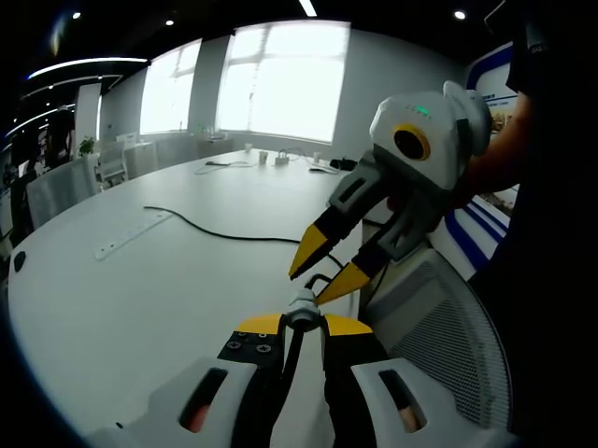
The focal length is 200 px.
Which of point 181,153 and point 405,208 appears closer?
point 405,208

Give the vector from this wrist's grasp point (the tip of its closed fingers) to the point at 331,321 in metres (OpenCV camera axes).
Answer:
(0.012, -0.008, -0.020)

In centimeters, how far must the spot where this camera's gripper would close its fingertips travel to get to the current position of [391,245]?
8.2

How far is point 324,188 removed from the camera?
1037mm

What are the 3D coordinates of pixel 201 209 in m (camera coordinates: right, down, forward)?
(-0.340, -0.056, 0.603)

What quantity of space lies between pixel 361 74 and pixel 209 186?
217.0 cm

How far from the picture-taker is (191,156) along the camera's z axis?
1.83 meters

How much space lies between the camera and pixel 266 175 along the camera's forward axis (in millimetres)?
1113

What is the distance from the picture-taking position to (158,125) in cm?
296.7

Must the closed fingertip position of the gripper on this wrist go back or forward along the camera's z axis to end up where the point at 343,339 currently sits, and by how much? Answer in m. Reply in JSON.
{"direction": "back", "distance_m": 0.036}

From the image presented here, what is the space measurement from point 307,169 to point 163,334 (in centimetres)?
135.7

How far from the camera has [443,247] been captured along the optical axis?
181.7cm

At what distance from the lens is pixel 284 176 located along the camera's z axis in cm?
112.6

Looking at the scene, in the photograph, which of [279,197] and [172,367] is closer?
[172,367]

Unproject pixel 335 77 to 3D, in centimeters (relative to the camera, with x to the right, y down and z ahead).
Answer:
(41.6, -184.5, 192.8)

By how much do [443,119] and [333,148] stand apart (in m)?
2.41

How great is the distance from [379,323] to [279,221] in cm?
41.7

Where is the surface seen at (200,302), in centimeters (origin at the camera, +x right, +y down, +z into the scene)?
(-17.9, 13.4, 29.5)

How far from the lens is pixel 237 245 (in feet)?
1.54

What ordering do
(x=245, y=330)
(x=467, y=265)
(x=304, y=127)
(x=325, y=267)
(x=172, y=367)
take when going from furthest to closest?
(x=304, y=127) → (x=467, y=265) → (x=325, y=267) → (x=172, y=367) → (x=245, y=330)

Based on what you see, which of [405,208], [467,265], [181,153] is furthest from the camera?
[181,153]

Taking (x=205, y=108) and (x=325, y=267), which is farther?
(x=205, y=108)

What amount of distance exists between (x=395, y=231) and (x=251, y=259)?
349 millimetres

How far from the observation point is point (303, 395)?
0.19m

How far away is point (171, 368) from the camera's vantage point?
0.575 ft

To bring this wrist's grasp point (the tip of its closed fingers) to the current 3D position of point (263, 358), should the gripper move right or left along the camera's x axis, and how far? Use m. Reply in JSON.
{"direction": "left", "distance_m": 0.019}

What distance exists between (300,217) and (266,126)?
7.733 ft
